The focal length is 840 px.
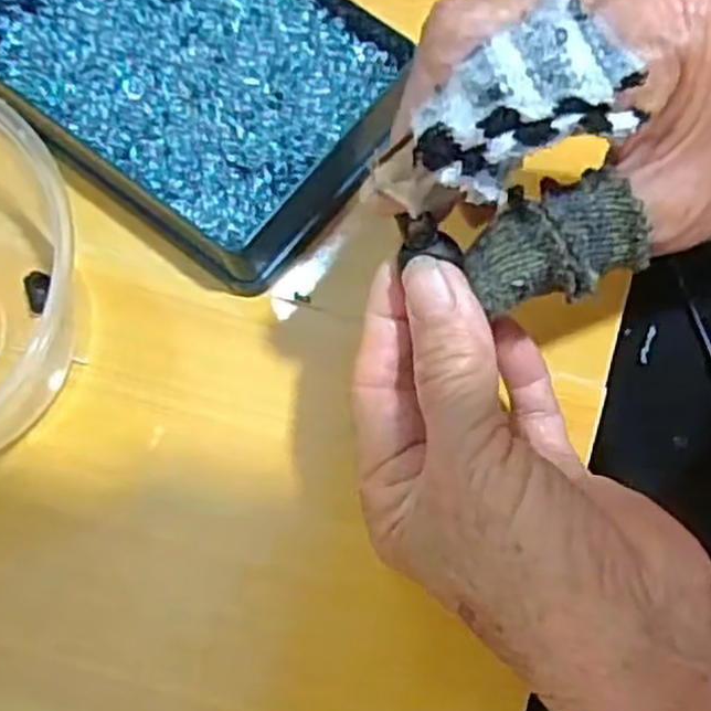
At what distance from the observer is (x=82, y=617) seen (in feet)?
0.962

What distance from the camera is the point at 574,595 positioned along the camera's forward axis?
183mm

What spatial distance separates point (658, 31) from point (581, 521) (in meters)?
0.113

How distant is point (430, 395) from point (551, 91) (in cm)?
7.7

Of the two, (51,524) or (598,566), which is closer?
(598,566)

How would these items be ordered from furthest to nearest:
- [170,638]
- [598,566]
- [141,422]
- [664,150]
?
[141,422], [170,638], [664,150], [598,566]

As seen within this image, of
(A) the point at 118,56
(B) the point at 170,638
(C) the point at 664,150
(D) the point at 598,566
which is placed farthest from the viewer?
(A) the point at 118,56

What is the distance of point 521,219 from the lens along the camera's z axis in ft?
0.734

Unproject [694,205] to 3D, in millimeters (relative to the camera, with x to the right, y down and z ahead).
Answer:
(91, -39, 221)

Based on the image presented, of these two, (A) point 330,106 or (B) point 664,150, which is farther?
(A) point 330,106

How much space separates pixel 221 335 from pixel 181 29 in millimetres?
122

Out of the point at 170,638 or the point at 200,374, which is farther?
the point at 200,374

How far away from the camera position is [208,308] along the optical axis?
13.00 inches

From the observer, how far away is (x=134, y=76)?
35.4 cm

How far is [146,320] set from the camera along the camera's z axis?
331mm

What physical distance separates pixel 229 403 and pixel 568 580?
0.167 m

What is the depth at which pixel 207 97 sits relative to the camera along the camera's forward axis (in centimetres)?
34.6

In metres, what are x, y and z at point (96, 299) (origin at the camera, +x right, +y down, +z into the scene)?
(-0.094, -0.018, 0.333)

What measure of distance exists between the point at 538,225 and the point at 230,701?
186mm

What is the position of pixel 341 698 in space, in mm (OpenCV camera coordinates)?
(-4, 117, 273)

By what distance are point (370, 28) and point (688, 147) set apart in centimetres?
16.2

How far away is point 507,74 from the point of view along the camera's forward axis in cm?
19.8

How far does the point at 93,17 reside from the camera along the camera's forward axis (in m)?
0.361
